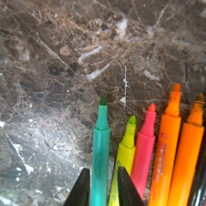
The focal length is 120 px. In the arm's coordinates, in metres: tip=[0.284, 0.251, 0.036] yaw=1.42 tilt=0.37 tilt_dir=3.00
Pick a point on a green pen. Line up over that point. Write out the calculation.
Green pen: at (101, 140)
Where the gripper would land: (104, 168)
Offset right in the image ≈ -0.003 m
Offset up in the image ≈ 0.024 m
Image right, in the arm's axes = (cos(yaw), sin(yaw)) = (cos(1.42), sin(1.42)) = (0.150, 0.989)
Image up, in the arm's axes = (-sin(yaw), cos(yaw)) = (-0.989, 0.150)
Move = offset right × image right + offset up × image up = -0.003 × (0.150, 0.989) + 0.024 × (-0.989, 0.150) = (-0.024, 0.001) m
Target = tip + move = (0.284, 0.251) + (-0.024, 0.001) = (0.260, 0.252) m
Distance to move = √((-0.024)² + 0.001²) = 0.024 m
Lined up to begin with (within 0.02 m)? 0.024 ≥ 0.02, so no
